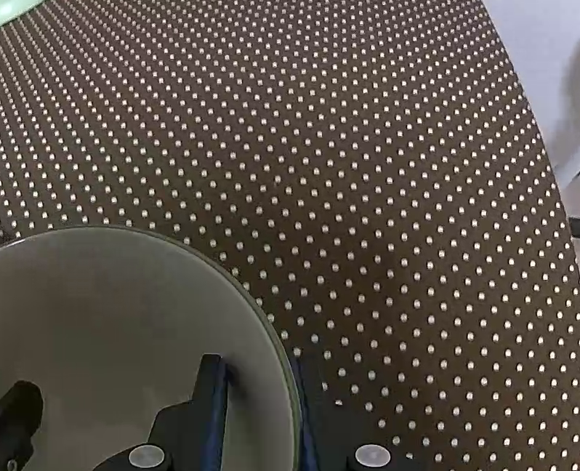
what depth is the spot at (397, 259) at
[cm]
26.0

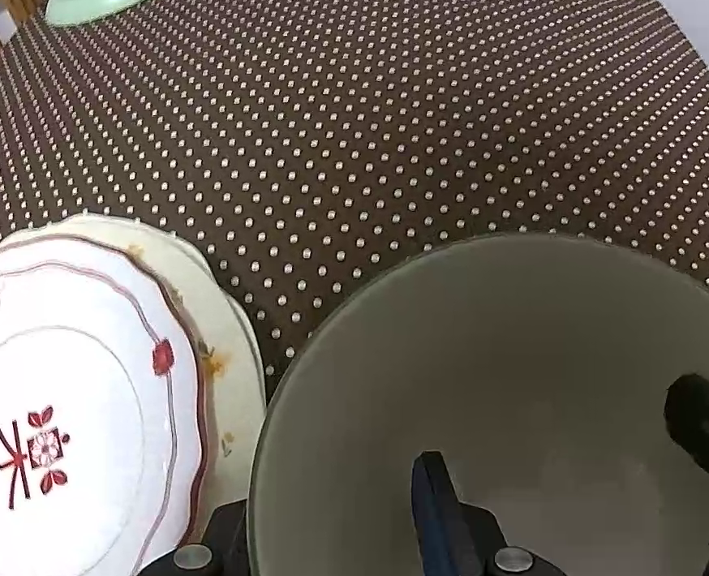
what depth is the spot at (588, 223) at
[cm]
24.6

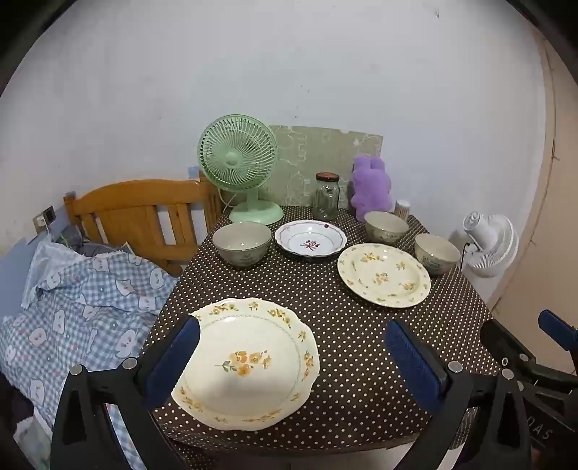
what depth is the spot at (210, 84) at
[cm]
54.0

